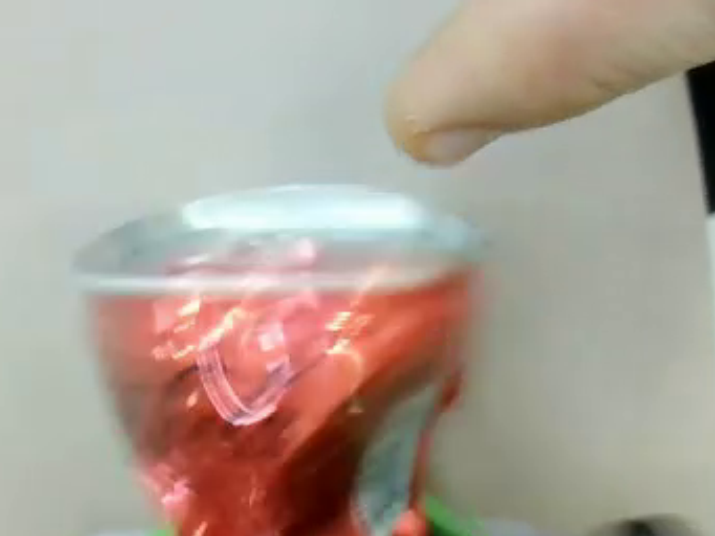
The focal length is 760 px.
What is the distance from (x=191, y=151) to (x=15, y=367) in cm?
6.1

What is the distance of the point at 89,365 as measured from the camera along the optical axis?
6.08 inches

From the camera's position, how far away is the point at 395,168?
15.7 cm

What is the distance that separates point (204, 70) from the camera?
15.9 cm

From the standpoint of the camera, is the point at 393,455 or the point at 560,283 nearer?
the point at 393,455

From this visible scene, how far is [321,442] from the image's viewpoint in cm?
10.7

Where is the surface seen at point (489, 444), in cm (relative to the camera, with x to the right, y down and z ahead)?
(2.8, 3.6, 15.3)

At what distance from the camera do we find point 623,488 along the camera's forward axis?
152 mm

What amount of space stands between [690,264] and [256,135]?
9.7 cm

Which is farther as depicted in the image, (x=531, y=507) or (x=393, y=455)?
(x=531, y=507)

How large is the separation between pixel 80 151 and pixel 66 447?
0.212ft

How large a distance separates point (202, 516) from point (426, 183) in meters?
0.082

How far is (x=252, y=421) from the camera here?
0.349 ft

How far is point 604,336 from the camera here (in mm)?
155

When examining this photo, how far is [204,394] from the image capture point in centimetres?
10.8

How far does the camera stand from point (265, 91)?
0.159 metres

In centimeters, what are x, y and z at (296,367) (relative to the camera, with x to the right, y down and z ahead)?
(-0.8, 1.4, 10.7)

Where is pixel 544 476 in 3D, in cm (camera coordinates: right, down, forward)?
(3.9, 4.3, 15.2)

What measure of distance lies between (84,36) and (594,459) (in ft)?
0.474

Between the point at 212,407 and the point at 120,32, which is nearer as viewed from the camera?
the point at 212,407

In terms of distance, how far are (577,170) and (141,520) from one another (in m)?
0.118
